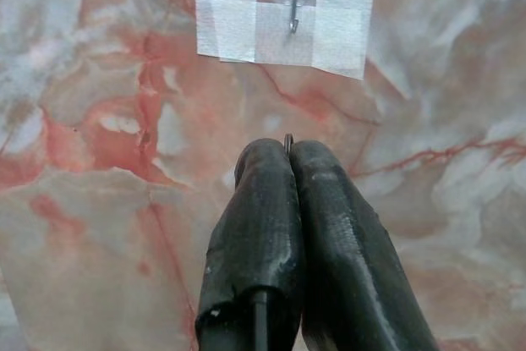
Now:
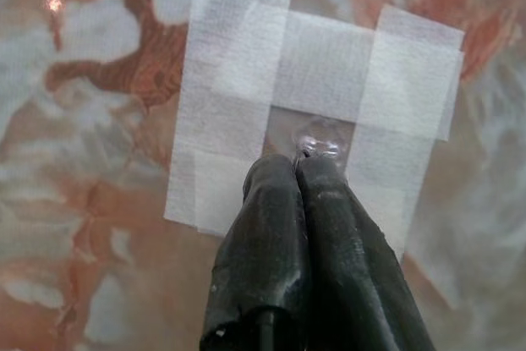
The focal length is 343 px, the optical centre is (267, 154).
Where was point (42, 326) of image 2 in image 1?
[129, 148]
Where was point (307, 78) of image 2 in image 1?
out of view
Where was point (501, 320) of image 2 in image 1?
[444, 105]
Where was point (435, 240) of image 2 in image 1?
[388, 46]
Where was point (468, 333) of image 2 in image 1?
[422, 117]
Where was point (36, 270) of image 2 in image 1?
[118, 106]
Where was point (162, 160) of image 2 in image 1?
[189, 9]
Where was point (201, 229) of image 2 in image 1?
[224, 59]
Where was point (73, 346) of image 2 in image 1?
[151, 161]
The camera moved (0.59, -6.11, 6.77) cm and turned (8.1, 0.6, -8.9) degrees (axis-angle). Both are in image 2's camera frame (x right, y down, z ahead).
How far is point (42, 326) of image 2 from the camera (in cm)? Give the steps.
Match in image 1: (129, 148)
Lens distortion: small
Corrected for the turn = (129, 148) rotated by (-8.1, -0.6, 8.9) degrees = (123, 175)
Parallax in y = 175 - 326 = -151 px
Pixels from centre = 175 - 154 = 21 px
Depth = (focal length · move down - pixels from centre · move ahead) / parallax = (343 · (-6.11) - 21 · 6.77) / (-151) = (-2095.73 - 142.17) / (-151) = -2237.9 / (-151) = 14.8 cm
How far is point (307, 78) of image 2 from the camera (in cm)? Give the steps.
Match in image 1: out of view, so can't triangulate
Depth ≈ 12.6 cm
